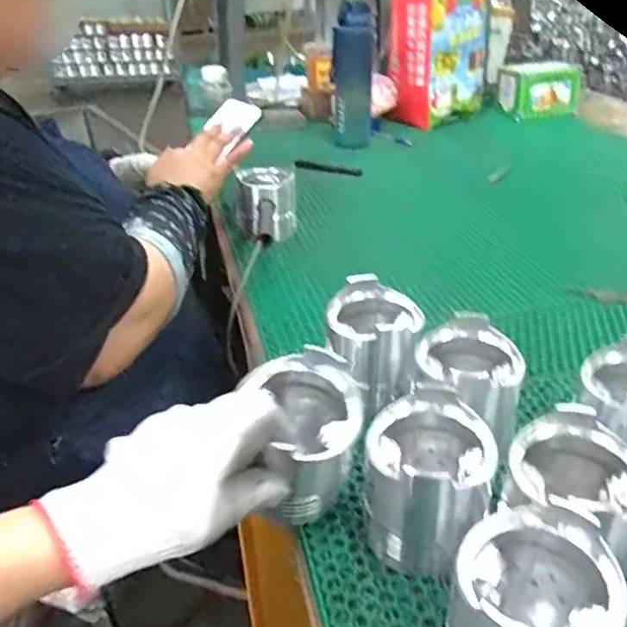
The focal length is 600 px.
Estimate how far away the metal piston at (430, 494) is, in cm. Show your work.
Opposite edges: (433, 386), (434, 579)
Real size: about 13.3 cm
Apparent size = sqrt((434 - 433)^2 + (579 - 386)^2) = 193 px
Depth = focal length * real size / apparent size = 600 * 13.3 / 193 = 41.3 cm
